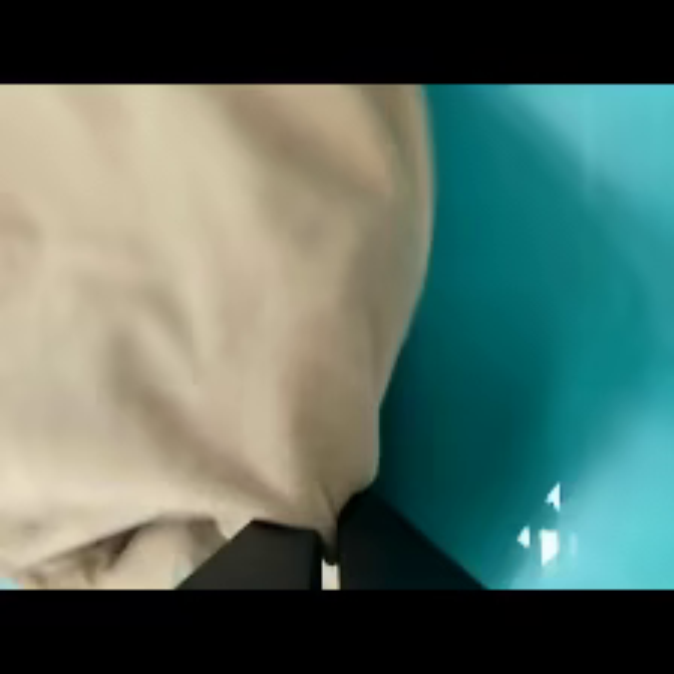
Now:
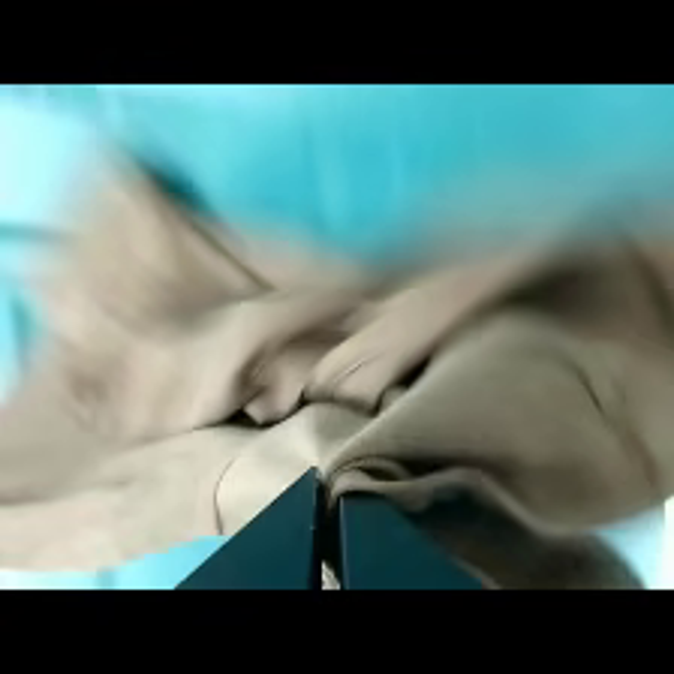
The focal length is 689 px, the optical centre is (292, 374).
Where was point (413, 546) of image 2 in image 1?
on the gripper
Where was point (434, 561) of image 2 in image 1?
on the gripper
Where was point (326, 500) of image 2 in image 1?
on the gripper
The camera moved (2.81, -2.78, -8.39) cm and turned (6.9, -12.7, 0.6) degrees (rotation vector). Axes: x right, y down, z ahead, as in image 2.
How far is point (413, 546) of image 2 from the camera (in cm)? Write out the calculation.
Match in image 1: it moves with the camera, so can't triangulate
Depth by eye ≈ 12.0 cm
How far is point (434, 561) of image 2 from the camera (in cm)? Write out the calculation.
Match in image 1: it moves with the camera, so can't triangulate
Depth by eye ≈ 11.4 cm
